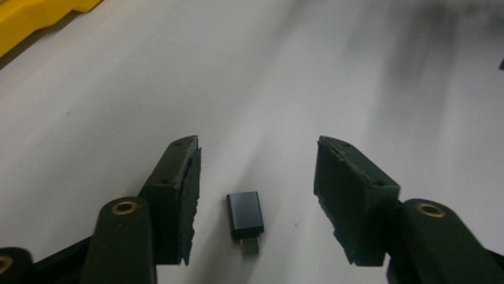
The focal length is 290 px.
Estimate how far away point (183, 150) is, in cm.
9.0
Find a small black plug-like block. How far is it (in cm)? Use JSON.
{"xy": [242, 203], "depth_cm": 12.9}
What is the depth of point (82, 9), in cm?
17.5
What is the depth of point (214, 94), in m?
0.17
